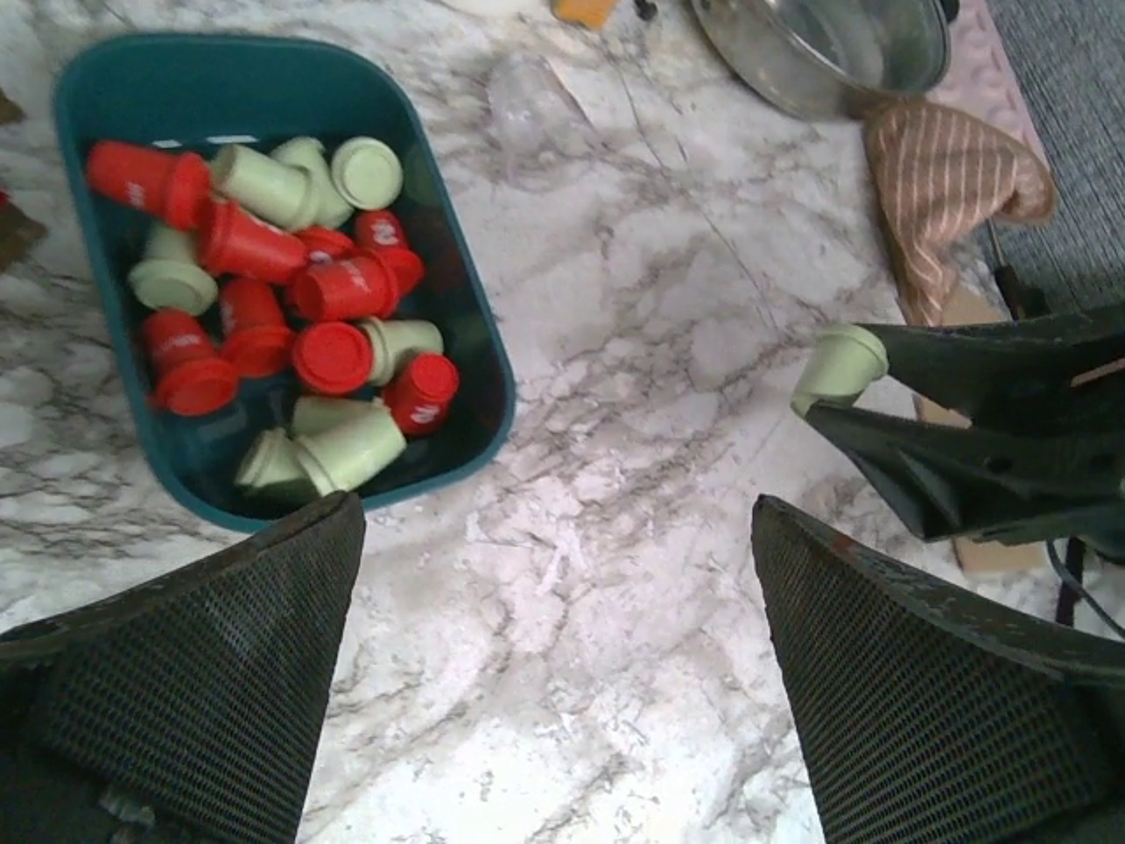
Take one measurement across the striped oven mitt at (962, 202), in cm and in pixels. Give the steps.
Physical span ≈ 15.3 cm
Opposite edges: (883, 221), (1051, 183)
Apparent span = √((1051 - 883)² + (221 - 183)²) = 172 px
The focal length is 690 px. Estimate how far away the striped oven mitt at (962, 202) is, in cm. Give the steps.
Depth = focal length · physical span / apparent span = 690 · 15.3 / 172 = 61.4 cm
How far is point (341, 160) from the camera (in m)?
0.36
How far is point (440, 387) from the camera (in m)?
0.34
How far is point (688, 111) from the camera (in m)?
0.56
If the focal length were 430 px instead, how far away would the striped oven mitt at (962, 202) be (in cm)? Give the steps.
Depth = focal length · physical span / apparent span = 430 · 15.3 / 172 = 38.2 cm
